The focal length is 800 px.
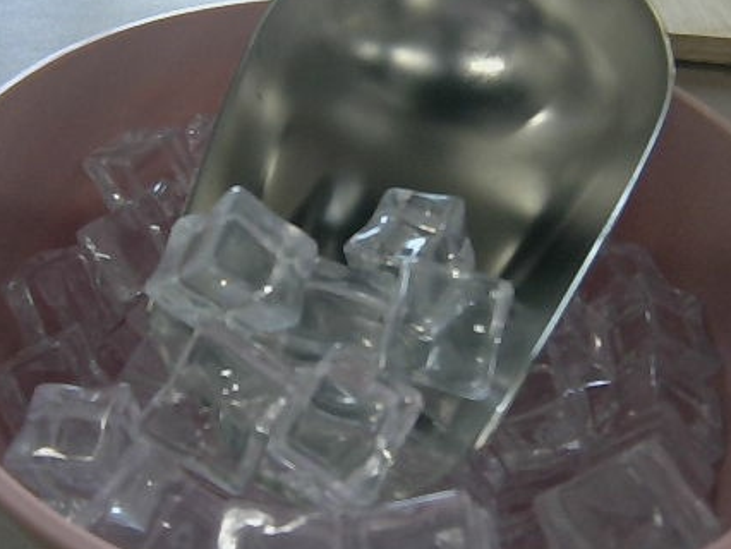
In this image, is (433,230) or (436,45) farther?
(436,45)

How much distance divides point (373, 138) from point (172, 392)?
8.0 centimetres

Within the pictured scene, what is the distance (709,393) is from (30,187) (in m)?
0.178

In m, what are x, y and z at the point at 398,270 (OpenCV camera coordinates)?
(0.007, -0.001, 0.168)

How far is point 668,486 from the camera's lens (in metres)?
0.156

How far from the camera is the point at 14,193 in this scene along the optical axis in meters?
0.201

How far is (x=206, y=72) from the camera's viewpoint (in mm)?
248

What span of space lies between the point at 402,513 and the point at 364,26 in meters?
0.120

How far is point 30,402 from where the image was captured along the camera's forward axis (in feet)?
0.600

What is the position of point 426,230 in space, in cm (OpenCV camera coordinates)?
(1.3, -1.0, 17.4)

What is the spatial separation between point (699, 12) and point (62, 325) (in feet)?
1.324

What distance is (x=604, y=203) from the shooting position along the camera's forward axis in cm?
18.4

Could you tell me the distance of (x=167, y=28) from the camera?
0.769ft

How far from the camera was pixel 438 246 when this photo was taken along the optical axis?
6.81 inches

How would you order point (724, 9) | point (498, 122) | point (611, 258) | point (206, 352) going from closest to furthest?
1. point (206, 352)
2. point (498, 122)
3. point (611, 258)
4. point (724, 9)

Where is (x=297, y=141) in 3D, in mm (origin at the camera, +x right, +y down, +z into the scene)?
(-17, -34, 199)

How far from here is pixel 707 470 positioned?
175mm

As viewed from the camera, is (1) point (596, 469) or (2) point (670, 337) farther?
(2) point (670, 337)

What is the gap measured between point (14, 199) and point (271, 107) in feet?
0.233

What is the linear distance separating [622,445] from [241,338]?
91 mm

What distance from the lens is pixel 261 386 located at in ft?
0.515

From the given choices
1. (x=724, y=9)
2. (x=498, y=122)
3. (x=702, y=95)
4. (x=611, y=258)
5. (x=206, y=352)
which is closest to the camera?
(x=206, y=352)

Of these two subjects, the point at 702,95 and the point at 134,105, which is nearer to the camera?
the point at 134,105
